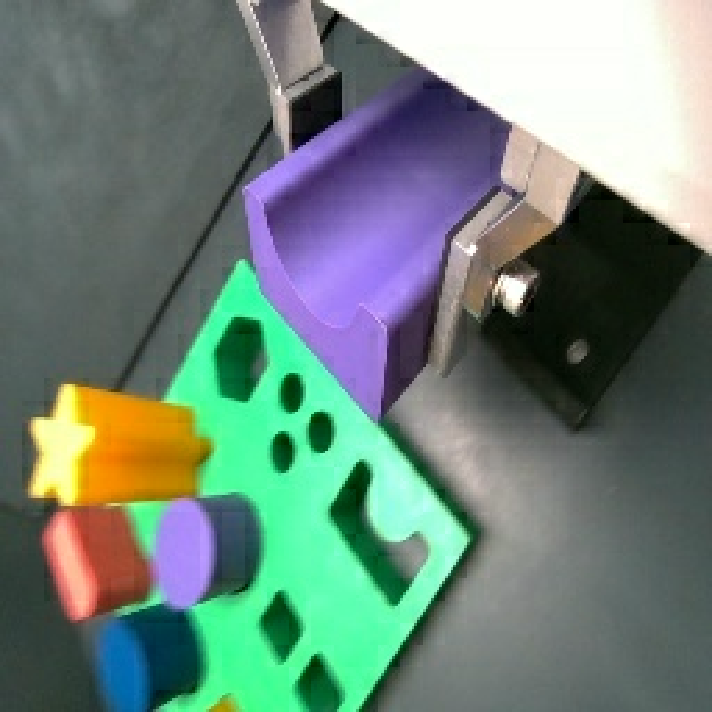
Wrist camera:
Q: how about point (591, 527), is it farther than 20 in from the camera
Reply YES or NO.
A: NO
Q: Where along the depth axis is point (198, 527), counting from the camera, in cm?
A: approx. 26.5 cm
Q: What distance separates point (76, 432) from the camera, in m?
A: approx. 0.248 m
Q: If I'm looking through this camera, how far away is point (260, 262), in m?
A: approx. 0.151 m
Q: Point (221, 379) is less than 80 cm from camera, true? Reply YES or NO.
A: YES
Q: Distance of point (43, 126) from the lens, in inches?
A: approx. 14.7 in
